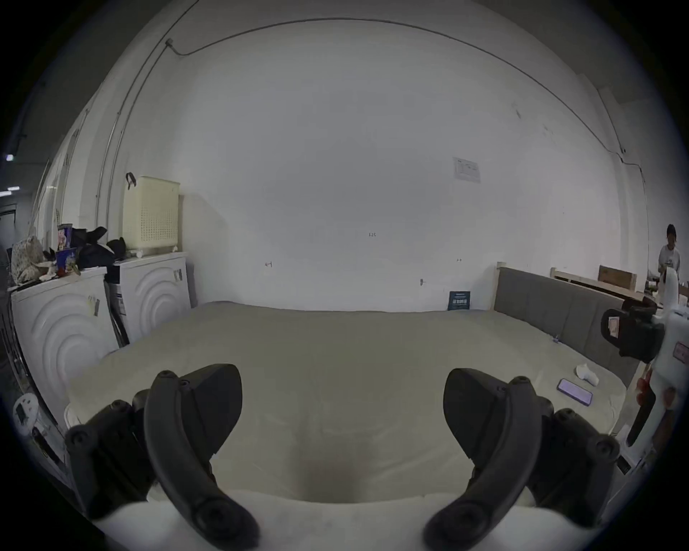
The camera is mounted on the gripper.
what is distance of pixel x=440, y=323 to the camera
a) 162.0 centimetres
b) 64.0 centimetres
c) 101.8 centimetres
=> c)
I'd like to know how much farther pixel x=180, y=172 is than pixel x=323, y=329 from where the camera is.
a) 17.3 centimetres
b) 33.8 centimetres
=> a)
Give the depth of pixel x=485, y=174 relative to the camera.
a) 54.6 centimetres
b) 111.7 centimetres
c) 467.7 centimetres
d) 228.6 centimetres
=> b)
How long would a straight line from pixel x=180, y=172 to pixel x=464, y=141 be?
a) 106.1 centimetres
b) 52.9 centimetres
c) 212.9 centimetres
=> c)
